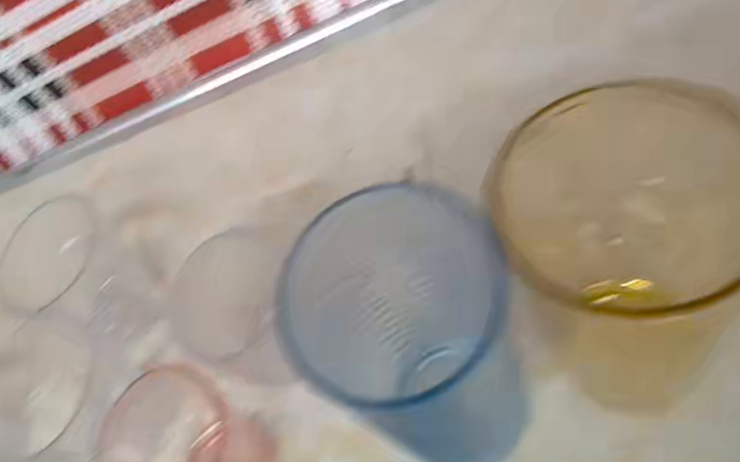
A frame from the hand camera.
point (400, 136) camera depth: 445 mm.
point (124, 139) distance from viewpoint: 539 mm.
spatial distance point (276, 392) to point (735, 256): 247 mm.
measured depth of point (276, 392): 374 mm.
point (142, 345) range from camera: 421 mm.
